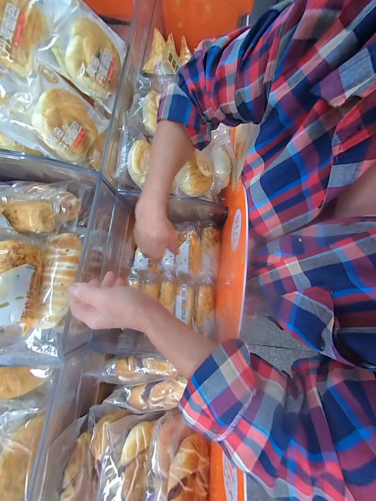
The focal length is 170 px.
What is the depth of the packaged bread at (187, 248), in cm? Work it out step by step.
Edge pixels: (189, 224), (186, 279)
Actual span ≈ 14.2 cm
Span in pixels = √((189 − 186)² + (279 − 224)²) = 55 px
Depth = focal length × actual span ÷ span in pixels = 170 × 14.2 ÷ 55 = 43.9 cm
